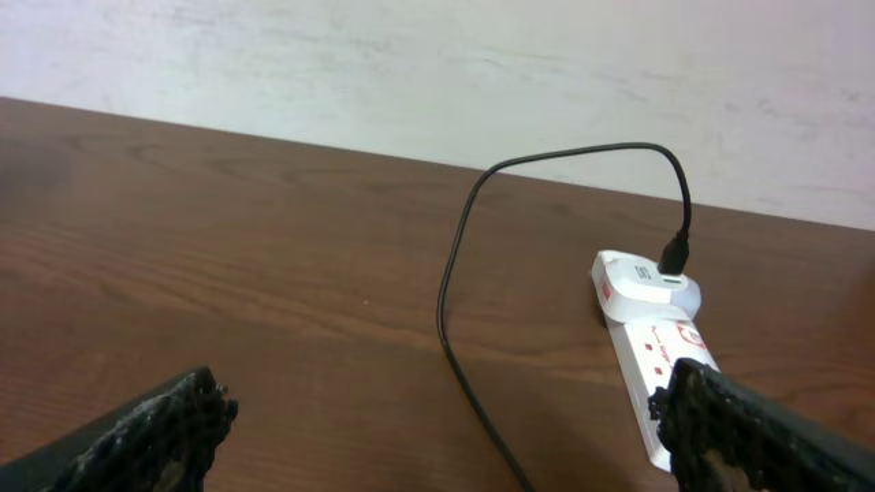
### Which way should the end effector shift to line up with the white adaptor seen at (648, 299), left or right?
right

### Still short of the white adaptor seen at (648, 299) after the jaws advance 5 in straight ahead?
yes

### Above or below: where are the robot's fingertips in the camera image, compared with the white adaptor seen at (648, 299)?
below

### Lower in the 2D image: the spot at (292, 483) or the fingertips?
the spot at (292, 483)

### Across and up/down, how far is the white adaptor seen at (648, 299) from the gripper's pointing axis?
right by 6.4 in and down by 4.2 in

